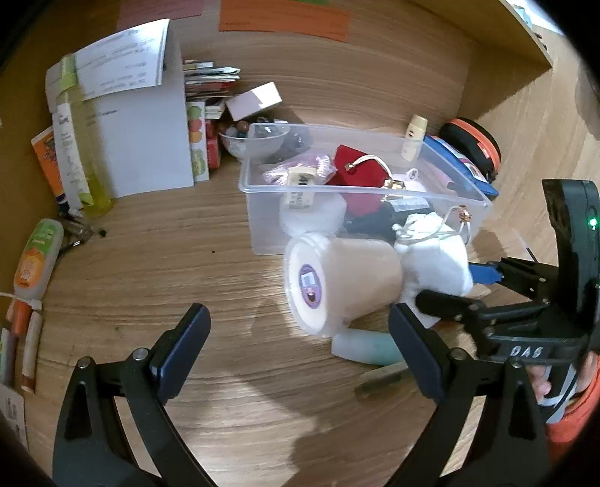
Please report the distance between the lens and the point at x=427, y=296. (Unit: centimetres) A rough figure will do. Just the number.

14

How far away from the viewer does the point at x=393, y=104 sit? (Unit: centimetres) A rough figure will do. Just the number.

37

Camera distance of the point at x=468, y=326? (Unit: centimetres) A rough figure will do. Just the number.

11

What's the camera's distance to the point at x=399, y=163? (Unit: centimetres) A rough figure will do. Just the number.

32

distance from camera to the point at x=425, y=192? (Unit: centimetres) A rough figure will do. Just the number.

17

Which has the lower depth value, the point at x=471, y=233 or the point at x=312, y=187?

point at x=312, y=187

